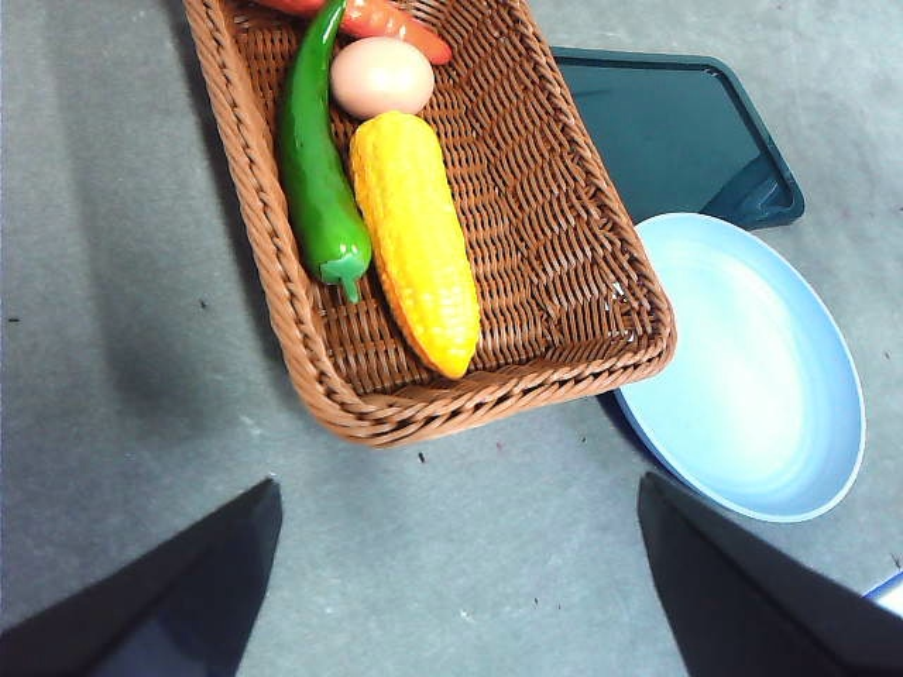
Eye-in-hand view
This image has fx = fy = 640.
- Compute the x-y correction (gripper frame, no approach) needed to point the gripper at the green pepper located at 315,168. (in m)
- Left by 0.072 metres, up by 0.040 metres
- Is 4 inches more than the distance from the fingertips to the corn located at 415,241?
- No
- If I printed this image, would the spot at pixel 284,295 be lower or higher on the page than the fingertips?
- Higher
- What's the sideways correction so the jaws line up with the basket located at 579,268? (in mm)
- Right by 64 millimetres
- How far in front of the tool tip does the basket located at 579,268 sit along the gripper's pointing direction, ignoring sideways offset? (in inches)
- 9.6 inches
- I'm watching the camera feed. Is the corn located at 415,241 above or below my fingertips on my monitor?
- Above
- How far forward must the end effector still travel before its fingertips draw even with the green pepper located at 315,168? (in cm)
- 21.3 centimetres
